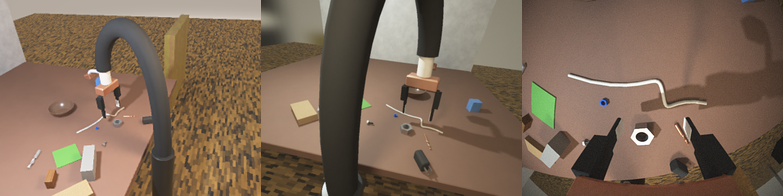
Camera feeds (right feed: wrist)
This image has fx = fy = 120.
The bolt at pixel (585,142) sits 23 centimetres from the camera.
Point (719,123) lies at roughly 24 centimetres from the camera.
The front-to-back separation from the tile at pixel (543,105) back to point (747,171) is 120 centimetres.
